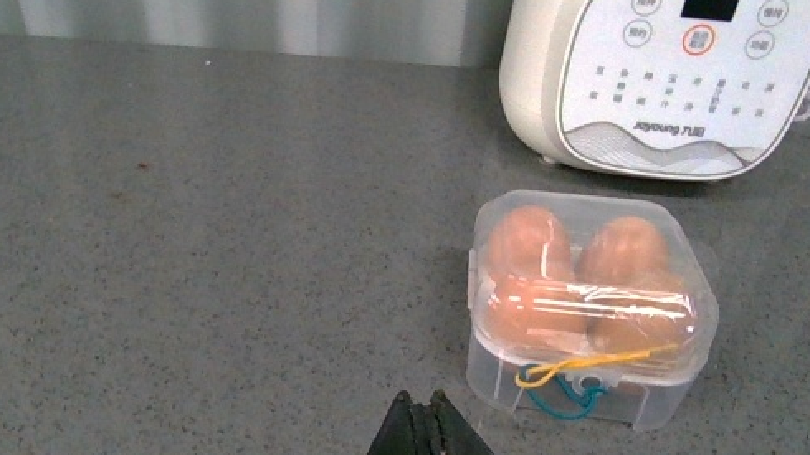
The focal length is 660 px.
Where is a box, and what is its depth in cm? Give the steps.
Location: (589, 293)
Opposite edges: (469, 299), (716, 322)
Size in the image = sqrt((716 - 469)^2 + (322 - 299)^2) = 248 px
Physical size: about 10.0 cm
Distance = focal length * physical size / size in the image = 660 * 10.0 / 248 = 26.6 cm
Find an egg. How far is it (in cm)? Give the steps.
Location: (625, 250)
Opposite edges: (582, 251), (668, 251)
Size in the image = 668 - 582 = 86 px
Physical size: about 3.8 cm
Distance = focal length * physical size / size in the image = 660 * 3.8 / 86 = 29.2 cm
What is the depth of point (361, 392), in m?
0.308
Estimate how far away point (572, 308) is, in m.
0.275
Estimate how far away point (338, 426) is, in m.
0.291
